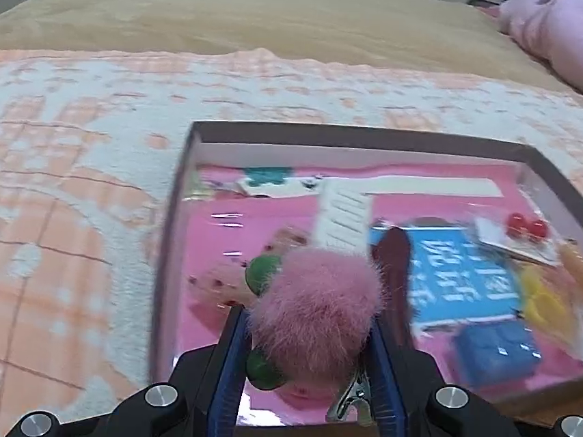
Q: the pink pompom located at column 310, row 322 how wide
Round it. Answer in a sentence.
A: It measures about 1 inch.
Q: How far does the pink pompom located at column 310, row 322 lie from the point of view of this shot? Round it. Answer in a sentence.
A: It's 4 inches away.
